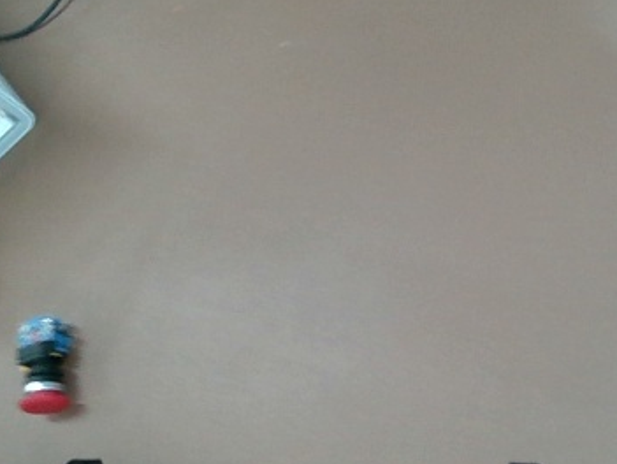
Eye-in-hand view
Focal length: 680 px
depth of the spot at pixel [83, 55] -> about 0.729 m
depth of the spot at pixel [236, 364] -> about 0.540 m
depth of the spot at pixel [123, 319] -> about 0.592 m
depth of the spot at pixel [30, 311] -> about 0.632 m
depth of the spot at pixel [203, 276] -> about 0.580 m
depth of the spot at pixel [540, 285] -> about 0.476 m
